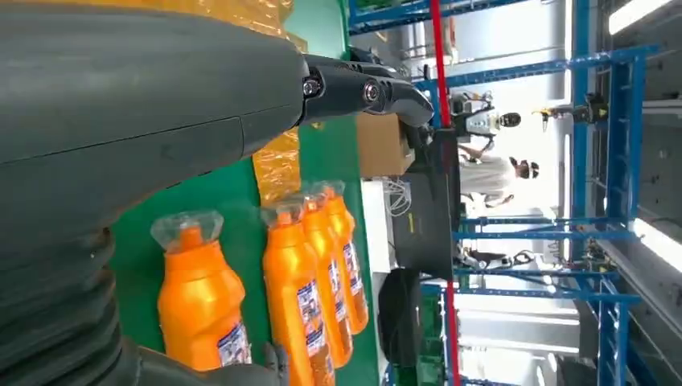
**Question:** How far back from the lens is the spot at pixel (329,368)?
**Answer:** I'd say 46.3 centimetres.

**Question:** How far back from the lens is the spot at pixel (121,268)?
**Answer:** I'd say 28.2 centimetres.

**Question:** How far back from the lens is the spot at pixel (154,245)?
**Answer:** I'd say 31.1 centimetres.

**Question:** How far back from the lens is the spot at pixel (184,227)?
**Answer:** I'd say 27.9 centimetres.

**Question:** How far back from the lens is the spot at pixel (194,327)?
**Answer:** I'd say 27.0 centimetres.

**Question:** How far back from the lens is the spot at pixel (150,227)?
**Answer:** I'd say 30.7 centimetres.

